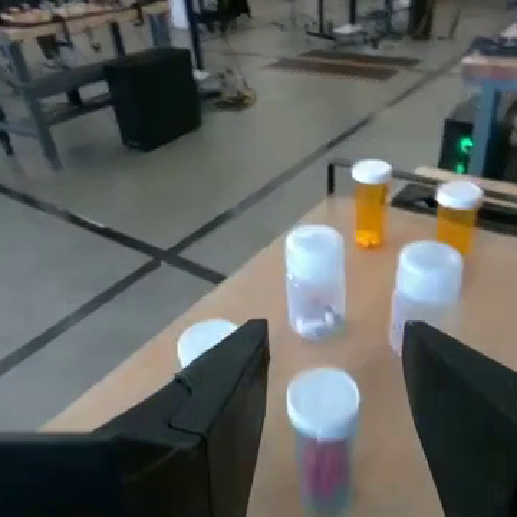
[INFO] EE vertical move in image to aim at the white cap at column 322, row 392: Down.
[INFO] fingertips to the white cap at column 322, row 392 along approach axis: 48 mm.
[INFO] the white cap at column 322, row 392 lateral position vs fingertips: Left 3 mm.
